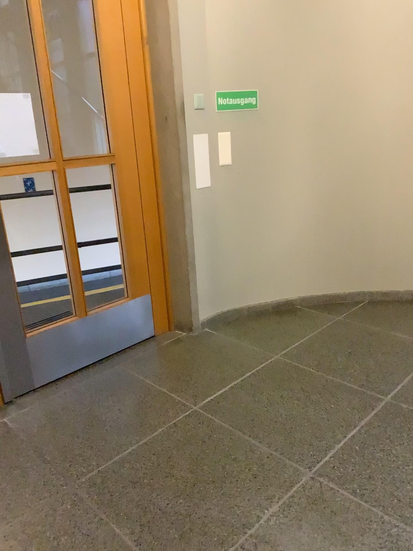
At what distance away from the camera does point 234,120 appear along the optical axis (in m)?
2.99

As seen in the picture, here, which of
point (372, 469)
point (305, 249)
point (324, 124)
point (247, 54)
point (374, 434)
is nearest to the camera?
point (372, 469)

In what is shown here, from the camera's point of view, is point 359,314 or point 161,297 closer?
point 161,297

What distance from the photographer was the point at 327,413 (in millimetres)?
2191

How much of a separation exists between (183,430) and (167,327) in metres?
1.06

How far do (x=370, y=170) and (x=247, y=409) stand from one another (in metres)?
1.97

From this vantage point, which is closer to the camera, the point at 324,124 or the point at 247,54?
the point at 247,54

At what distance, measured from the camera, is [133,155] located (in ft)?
9.14

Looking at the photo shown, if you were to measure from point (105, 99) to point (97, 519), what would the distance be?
81.3 inches

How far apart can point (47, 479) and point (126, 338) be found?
1.17 metres

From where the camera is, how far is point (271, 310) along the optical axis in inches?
134

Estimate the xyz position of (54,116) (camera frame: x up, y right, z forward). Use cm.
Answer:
(82, -81, 244)

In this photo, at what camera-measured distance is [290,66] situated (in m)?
3.00

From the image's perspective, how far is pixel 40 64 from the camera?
2.30 meters

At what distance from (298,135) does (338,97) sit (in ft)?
1.18

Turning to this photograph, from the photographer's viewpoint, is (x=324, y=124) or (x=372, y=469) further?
(x=324, y=124)

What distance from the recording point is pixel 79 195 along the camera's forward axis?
11.8 feet

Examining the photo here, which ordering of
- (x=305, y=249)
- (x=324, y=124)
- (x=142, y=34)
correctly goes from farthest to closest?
(x=305, y=249) → (x=324, y=124) → (x=142, y=34)

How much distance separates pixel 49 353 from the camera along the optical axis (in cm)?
259

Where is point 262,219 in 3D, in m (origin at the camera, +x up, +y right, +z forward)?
(0.35, 0.40, 3.25)

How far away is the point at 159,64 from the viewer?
105 inches

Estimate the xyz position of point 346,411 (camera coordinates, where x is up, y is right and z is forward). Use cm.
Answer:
(-68, 68, 220)

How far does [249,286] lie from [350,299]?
800 millimetres
